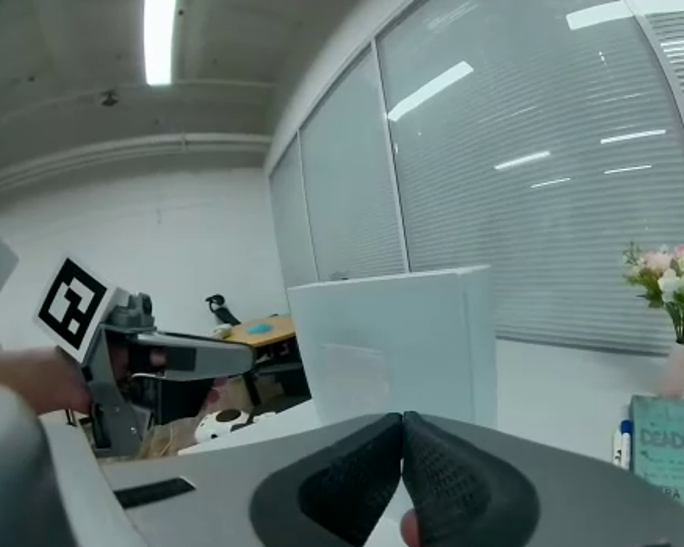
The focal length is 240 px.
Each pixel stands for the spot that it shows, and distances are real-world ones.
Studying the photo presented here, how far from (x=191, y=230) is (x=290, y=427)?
301.1 centimetres

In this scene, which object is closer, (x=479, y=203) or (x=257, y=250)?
(x=479, y=203)

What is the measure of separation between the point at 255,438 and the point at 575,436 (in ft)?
2.27

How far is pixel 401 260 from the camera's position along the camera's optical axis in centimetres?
117.6

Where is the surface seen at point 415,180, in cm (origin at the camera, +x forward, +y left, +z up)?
(103.0, -32.2, 43.5)

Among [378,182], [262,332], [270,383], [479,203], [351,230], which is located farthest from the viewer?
[270,383]

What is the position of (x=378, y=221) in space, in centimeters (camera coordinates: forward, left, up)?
(129.3, -19.1, 29.0)

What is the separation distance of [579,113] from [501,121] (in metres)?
0.27

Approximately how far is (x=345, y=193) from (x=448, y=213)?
2.662ft

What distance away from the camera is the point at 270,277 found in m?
3.14

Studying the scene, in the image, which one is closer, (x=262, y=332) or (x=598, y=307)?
(x=598, y=307)

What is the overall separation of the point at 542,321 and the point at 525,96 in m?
0.78

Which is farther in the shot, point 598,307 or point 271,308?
point 271,308

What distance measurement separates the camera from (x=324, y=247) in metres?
1.91

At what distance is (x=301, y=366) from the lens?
1.32 metres

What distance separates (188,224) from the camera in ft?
9.25

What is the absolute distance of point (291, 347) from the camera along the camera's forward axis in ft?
6.47

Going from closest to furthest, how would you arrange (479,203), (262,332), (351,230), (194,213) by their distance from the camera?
(479,203) < (351,230) < (262,332) < (194,213)

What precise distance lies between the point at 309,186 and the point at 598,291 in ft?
6.69

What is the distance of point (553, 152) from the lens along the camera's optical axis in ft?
1.68

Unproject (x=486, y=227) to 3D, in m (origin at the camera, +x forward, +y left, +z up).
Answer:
(0.762, -0.516, 0.181)

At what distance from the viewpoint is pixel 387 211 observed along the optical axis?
1217 millimetres

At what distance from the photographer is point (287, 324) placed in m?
1.85
